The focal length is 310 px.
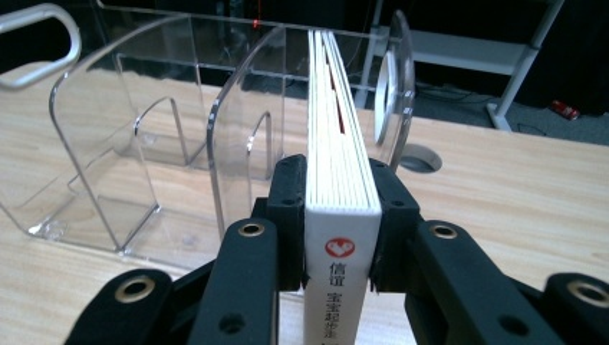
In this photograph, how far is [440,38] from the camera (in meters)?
1.47

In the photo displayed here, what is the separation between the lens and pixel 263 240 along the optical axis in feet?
0.23

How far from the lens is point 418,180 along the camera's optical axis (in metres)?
0.30

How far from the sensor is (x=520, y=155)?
0.33 metres

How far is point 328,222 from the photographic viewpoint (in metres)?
0.07

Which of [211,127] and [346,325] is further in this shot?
[211,127]

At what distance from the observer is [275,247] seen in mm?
67

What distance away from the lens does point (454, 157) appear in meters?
0.33

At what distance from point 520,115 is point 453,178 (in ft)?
5.78

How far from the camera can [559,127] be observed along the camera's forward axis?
1610mm

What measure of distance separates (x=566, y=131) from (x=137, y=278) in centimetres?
206.1

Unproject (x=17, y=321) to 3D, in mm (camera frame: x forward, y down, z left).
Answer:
(184, 88, 169)

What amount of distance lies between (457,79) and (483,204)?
178.4 cm

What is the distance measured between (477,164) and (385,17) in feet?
4.63

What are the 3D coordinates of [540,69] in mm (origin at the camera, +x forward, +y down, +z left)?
(1657, -549, -1267)

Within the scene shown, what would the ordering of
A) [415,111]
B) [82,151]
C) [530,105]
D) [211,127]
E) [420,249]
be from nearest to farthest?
[420,249] < [211,127] < [82,151] < [415,111] < [530,105]

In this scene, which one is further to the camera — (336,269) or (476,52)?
(476,52)

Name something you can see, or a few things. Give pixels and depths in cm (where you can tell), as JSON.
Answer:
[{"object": "white book", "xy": [338, 144]}, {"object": "wooden tabletop", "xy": [517, 187], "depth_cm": 29.4}, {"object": "clear plastic file rack", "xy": [151, 135]}]
